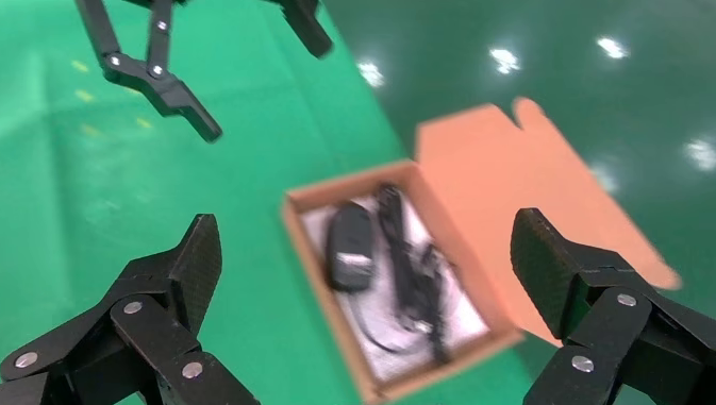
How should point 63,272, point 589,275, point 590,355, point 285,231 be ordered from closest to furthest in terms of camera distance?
1. point 590,355
2. point 589,275
3. point 63,272
4. point 285,231

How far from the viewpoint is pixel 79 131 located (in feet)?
1.848

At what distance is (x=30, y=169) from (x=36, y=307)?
0.175 meters

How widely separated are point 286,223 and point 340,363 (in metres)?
0.178

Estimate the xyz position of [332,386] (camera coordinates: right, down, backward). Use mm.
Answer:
(-27, 188, -474)

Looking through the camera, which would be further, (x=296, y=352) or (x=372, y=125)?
(x=372, y=125)

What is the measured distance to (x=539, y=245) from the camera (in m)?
0.133

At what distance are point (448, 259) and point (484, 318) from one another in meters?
0.081

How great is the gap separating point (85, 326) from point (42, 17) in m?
0.753

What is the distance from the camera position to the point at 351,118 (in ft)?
2.322

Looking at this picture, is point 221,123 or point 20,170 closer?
point 20,170

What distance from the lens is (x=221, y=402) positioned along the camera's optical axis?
74mm

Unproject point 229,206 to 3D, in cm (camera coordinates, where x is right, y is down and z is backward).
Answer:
(-15.8, 0.5, -56.2)

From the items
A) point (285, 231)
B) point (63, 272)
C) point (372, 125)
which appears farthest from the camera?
point (372, 125)

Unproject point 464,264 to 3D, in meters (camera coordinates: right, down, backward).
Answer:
(0.125, 0.073, -0.558)

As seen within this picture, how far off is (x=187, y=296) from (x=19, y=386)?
0.134ft

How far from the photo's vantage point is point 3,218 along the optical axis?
0.479 m

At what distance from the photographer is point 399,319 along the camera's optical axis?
0.530 m

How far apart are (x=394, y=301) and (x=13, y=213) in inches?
17.07

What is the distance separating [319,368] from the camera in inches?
18.92

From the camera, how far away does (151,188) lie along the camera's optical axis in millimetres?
547

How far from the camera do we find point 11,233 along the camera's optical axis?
472mm

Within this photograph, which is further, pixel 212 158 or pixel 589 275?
pixel 212 158
